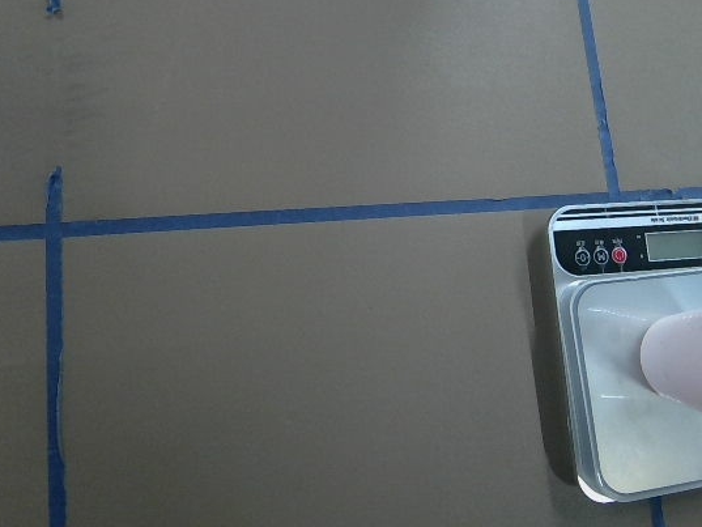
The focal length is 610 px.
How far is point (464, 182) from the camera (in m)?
0.451
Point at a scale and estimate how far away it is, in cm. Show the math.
Position in the image: (616, 268)
Endpoints: (616, 204), (670, 491)
Size in pixels = √((670 - 616)² + (491 - 204)²) = 292 px
Physical size ≈ 20.1 cm
Depth = focal length × physical size / size in pixels = 610 × 20.1 / 292 = 42.0 cm
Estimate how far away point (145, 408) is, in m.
0.385
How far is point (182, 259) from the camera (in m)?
0.404
